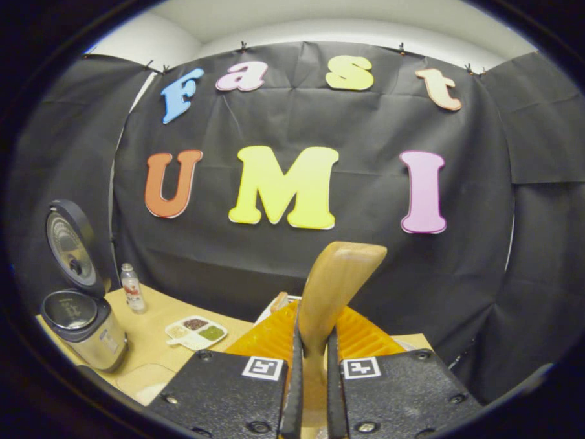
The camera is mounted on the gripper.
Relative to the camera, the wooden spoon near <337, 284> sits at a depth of 79 mm.
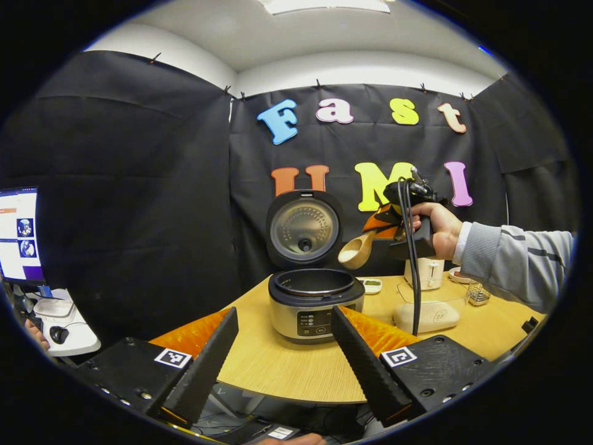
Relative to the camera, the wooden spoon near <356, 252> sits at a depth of 437 mm.
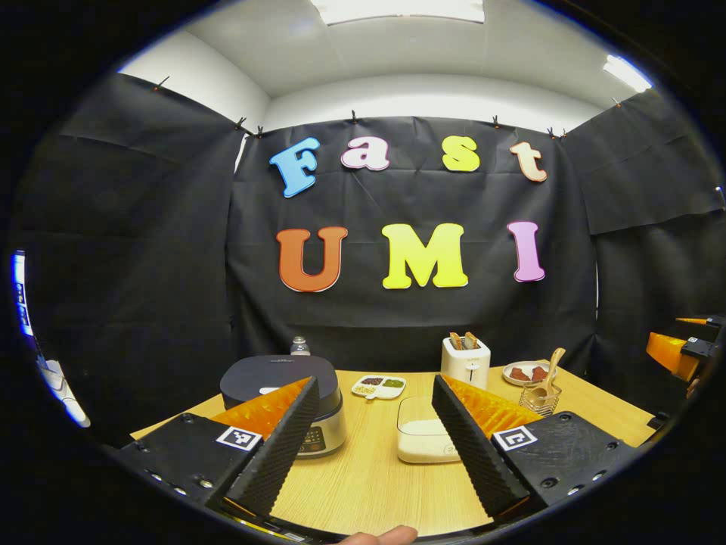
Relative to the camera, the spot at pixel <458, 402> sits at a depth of 102 mm.
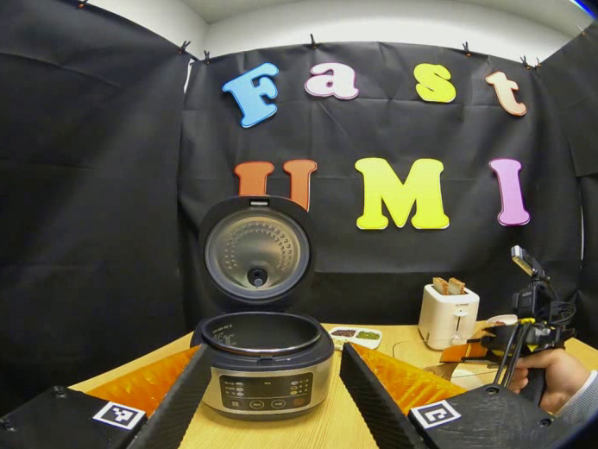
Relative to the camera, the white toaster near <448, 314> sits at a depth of 569 mm.
